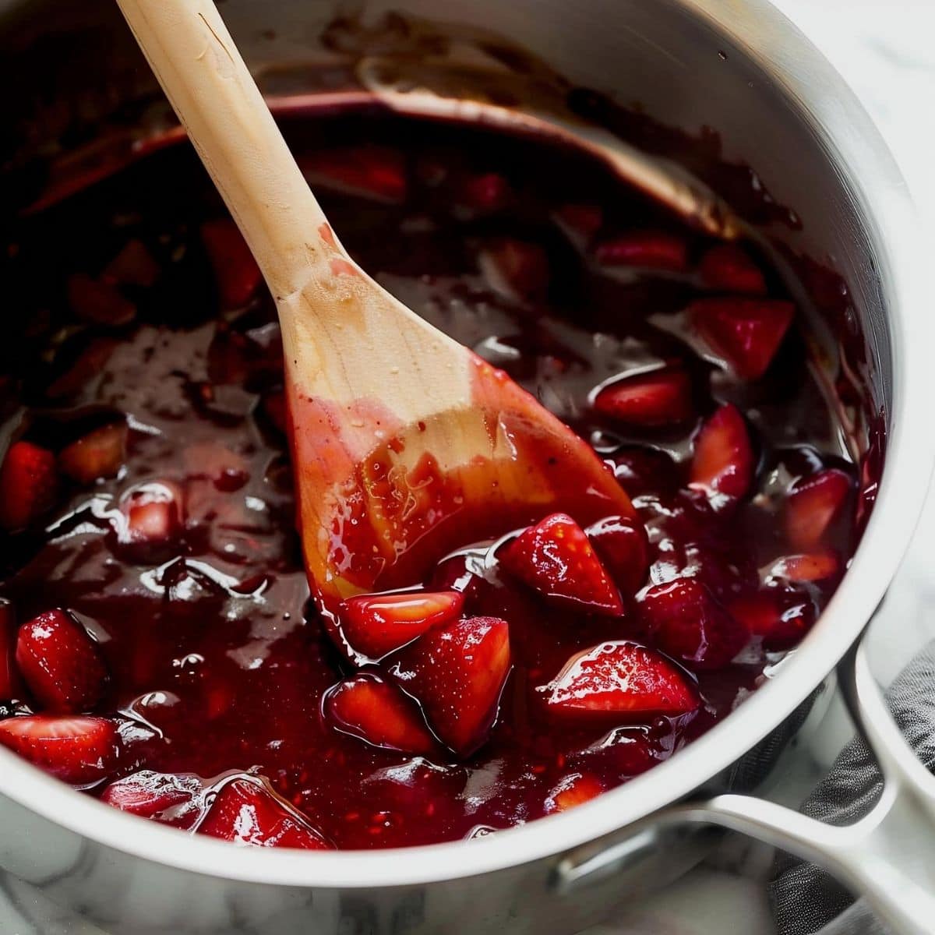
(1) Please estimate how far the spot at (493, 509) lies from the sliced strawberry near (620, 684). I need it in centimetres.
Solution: 4.8
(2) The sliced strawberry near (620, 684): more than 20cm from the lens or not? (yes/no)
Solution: Yes
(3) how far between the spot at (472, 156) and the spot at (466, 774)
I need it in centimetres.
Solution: 14.6
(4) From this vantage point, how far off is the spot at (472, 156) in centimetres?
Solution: 37.6
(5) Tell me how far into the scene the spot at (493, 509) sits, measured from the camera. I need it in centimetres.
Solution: 33.4
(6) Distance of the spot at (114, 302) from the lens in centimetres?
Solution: 37.1
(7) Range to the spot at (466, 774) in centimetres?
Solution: 30.4
